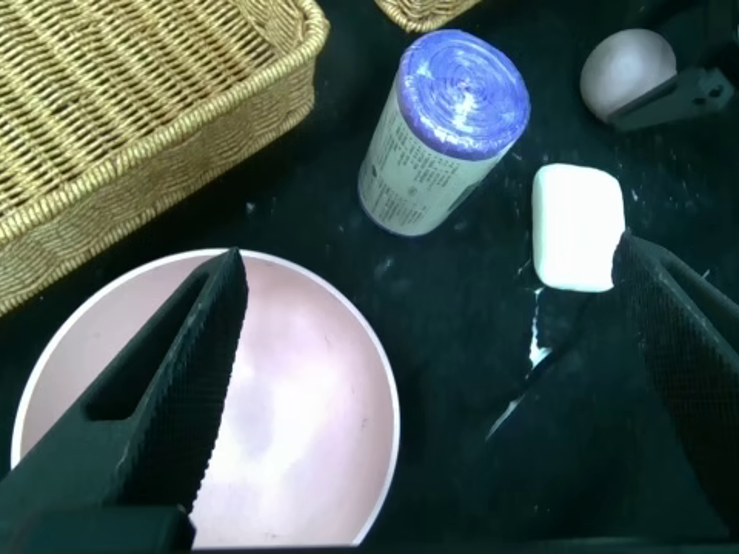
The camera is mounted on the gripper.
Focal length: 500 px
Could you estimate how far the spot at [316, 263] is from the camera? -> Close to 30.4 cm.
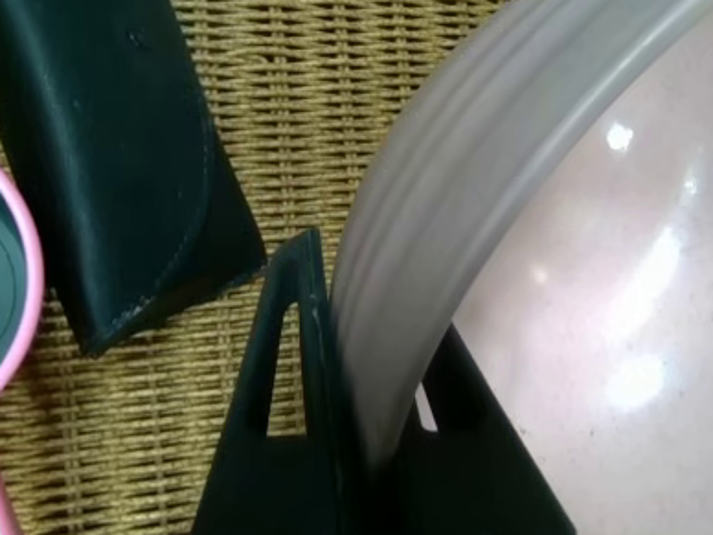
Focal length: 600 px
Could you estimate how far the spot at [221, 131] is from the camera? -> Close to 22.5 cm.
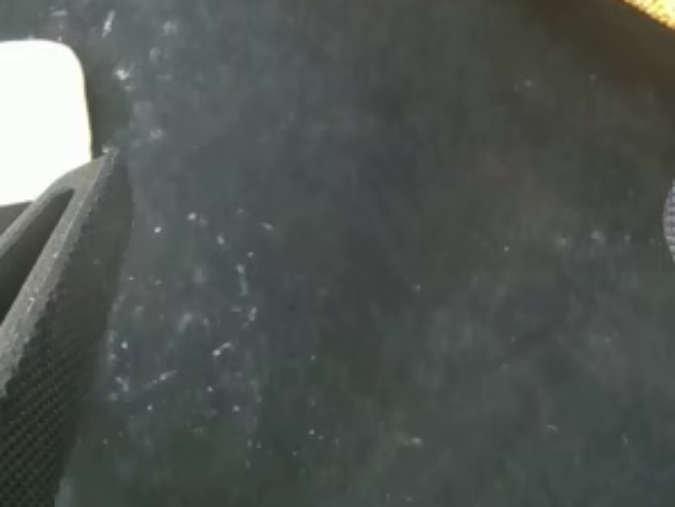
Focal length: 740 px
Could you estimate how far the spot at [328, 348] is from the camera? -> Close to 27.9 cm.
